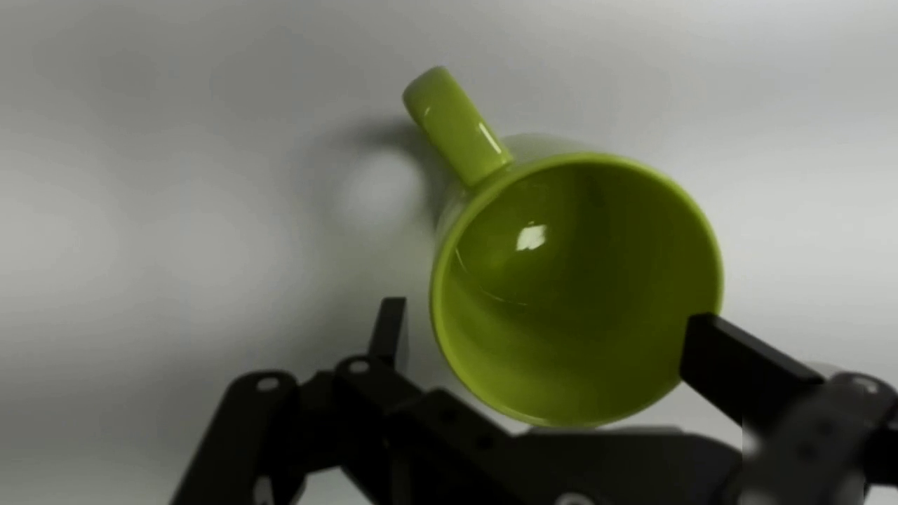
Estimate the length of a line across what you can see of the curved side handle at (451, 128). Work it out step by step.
Physical size: about 1.7 cm
Edges: (432, 143), (477, 110)
Size in the image = sqrt((477 - 432)^2 + (143 - 110)^2) = 56 px
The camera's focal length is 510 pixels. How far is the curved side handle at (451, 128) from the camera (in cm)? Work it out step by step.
Depth = focal length * physical size / size in the image = 510 * 1.7 / 56 = 15.5 cm
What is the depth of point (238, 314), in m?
0.253
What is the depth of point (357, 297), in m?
0.250
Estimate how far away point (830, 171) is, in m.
0.232
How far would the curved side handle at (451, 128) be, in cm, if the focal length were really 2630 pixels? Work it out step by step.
Depth = focal length * physical size / size in the image = 2630 * 1.7 / 56 = 79.8 cm
